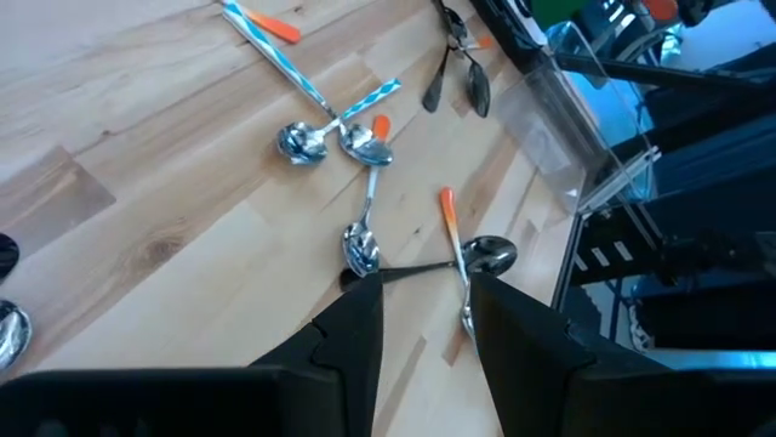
**Moving the thin handle at pixel (292, 73) horizontally to reach the spoon at pixel (489, 250): right or left?**
right

**quick one: in the image, would the thin handle at pixel (292, 73) go down or up to get to the spoon at pixel (489, 250)?**
down

**Does forward motion of 20 cm put the gripper's fingertips on the far side of the point level with the thin handle at pixel (292, 73)? Reply YES or NO.**
NO

